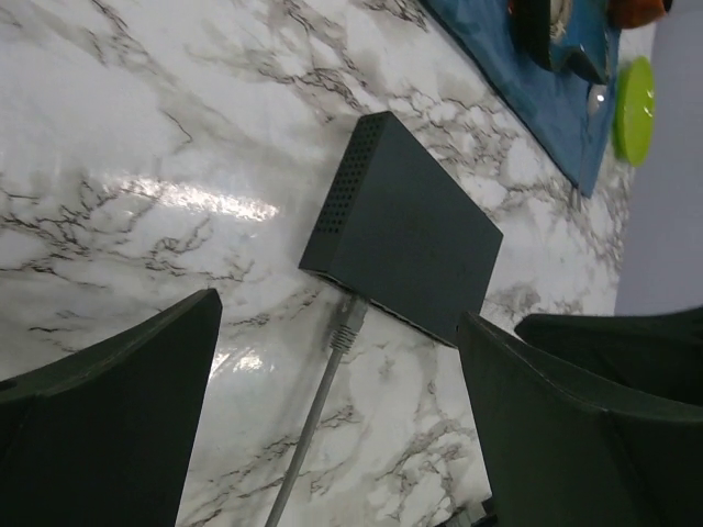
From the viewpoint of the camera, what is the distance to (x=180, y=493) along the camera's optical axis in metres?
0.118

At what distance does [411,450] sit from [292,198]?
0.217 metres

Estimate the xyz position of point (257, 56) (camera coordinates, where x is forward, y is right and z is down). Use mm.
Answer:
(206, -47, -102)

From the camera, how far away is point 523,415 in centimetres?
9.3

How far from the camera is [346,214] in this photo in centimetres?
22.6

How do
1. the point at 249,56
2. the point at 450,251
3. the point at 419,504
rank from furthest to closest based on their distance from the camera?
the point at 419,504 → the point at 450,251 → the point at 249,56

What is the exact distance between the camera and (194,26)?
18.4 centimetres

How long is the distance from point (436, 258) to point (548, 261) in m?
0.249

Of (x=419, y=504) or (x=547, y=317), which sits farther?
(x=419, y=504)

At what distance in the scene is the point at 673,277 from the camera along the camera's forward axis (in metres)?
0.659

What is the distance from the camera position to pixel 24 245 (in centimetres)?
15.1

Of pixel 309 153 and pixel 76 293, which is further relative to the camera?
pixel 309 153

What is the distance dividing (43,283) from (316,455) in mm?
176

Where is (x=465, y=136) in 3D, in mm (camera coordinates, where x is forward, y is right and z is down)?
(335, 87, -103)

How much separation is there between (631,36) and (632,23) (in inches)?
4.51

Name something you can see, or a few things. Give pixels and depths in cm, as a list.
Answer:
- plug [349, 325]: 24.4 cm

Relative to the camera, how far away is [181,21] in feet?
0.591

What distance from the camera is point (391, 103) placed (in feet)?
0.900
